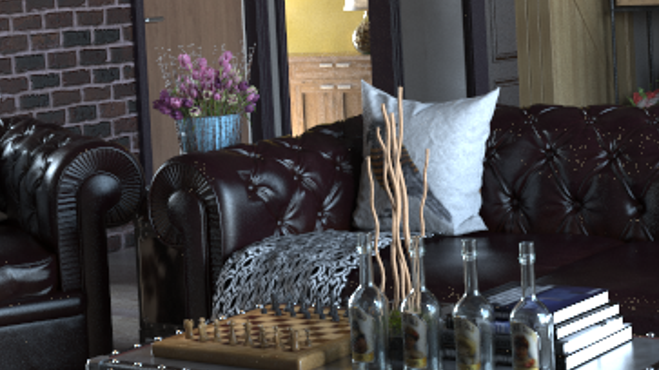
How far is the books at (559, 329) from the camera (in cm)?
350.2
